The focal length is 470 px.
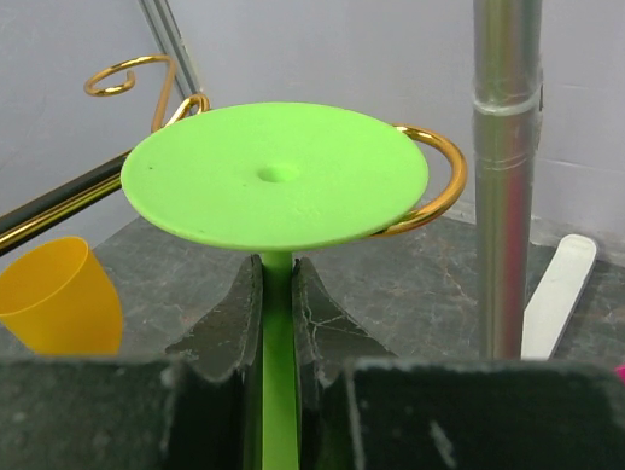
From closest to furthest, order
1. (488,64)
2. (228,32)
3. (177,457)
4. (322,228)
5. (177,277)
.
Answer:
(177,457) → (322,228) → (488,64) → (177,277) → (228,32)

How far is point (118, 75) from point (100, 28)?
2.80 inches

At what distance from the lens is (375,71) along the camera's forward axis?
490 millimetres

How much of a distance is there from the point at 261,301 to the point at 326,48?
1.543 ft

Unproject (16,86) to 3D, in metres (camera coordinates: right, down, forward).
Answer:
(-0.406, -0.203, 0.611)

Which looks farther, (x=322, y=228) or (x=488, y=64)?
(x=488, y=64)

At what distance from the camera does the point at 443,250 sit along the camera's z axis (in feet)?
1.626

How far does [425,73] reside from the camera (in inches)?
17.61

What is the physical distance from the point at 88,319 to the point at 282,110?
0.930 ft

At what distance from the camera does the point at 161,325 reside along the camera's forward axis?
1.690 ft

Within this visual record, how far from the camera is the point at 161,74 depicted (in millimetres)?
757

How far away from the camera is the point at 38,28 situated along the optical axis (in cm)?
60.9

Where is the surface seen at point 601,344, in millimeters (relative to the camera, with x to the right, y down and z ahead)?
(222, 84, 375)

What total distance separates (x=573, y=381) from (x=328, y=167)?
0.087m

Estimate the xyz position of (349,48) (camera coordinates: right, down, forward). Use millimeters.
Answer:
(39, -198, 496)

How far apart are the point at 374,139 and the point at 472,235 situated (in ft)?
1.320

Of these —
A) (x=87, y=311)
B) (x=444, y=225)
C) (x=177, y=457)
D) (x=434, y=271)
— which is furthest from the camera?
(x=444, y=225)

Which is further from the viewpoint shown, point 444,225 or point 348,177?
point 444,225

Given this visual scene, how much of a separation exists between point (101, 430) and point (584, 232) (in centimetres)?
48.0

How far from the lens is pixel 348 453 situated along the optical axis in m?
0.034

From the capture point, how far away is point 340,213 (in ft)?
0.333

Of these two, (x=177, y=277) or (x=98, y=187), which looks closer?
(x=98, y=187)

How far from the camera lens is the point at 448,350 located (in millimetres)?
405
